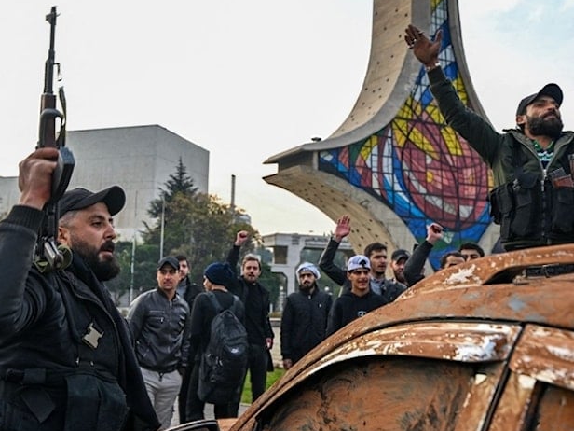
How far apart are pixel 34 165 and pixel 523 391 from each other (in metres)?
1.28

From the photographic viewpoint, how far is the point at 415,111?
21.7 m

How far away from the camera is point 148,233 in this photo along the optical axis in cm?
4961

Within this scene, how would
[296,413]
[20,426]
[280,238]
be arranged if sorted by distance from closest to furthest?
[296,413] → [20,426] → [280,238]

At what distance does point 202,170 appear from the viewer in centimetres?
7366

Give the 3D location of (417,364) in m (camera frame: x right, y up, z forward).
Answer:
(0.22, -0.25, 1.16)

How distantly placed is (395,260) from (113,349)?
4.80 meters

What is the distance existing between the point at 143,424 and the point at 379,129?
63.7 feet

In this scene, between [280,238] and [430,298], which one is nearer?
[430,298]

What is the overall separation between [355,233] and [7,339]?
68.1ft

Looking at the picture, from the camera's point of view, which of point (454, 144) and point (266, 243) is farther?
point (266, 243)

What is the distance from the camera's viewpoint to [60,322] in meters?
1.82

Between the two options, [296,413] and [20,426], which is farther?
[20,426]

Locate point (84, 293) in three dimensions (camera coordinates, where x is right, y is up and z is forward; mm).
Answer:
(-628, -242, 1993)

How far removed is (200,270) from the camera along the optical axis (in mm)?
37615

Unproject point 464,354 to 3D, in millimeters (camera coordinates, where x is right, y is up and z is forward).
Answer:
(271, -214, 1049)

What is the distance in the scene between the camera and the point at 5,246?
158cm

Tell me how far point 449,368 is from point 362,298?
3.86m

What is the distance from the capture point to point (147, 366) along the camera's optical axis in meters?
4.57

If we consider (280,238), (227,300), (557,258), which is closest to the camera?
(557,258)

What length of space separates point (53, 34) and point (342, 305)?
10.5 feet

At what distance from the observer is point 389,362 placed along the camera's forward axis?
1216 millimetres

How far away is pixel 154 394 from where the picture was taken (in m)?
4.68
